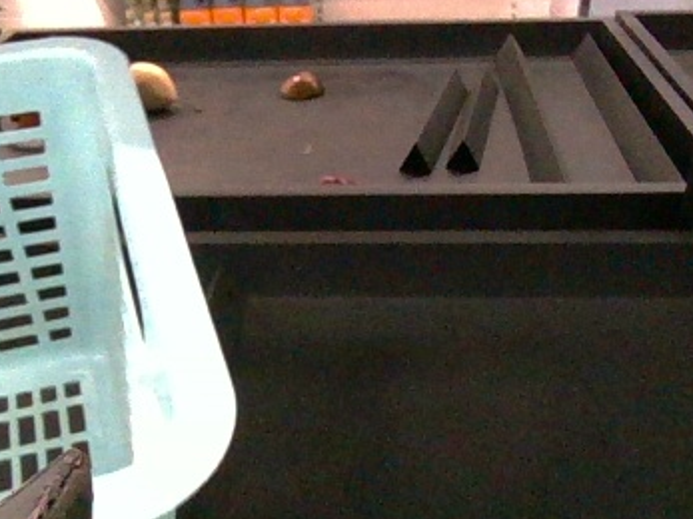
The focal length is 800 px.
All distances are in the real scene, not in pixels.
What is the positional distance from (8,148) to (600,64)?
3.840ft

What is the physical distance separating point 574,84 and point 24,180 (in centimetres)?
114.7

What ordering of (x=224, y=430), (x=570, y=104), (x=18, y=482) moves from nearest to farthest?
(x=224, y=430) < (x=18, y=482) < (x=570, y=104)

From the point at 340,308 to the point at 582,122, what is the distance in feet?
2.00

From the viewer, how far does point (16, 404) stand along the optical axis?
1.492ft

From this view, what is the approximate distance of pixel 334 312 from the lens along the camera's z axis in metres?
0.84

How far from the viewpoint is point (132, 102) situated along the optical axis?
0.36 meters

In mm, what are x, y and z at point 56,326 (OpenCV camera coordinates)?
(-169, 39, 464)

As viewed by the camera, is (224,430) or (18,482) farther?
(18,482)

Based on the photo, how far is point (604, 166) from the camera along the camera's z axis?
111.9 centimetres

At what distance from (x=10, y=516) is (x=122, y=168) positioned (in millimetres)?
247

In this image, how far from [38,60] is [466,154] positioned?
808 mm

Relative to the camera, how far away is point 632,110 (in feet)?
3.94

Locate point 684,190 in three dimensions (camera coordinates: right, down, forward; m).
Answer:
(0.368, -0.075, 0.869)

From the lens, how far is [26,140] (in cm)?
40.7

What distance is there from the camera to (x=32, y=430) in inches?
17.43

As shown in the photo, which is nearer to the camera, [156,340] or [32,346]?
[156,340]

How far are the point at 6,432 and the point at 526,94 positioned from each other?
40.70 inches

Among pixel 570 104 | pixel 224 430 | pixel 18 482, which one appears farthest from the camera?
pixel 570 104

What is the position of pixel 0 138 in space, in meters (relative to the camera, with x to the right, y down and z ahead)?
(-0.171, -0.059, 0.397)

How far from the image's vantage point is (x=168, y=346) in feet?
0.75

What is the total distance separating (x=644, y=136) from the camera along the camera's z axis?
1.13 meters
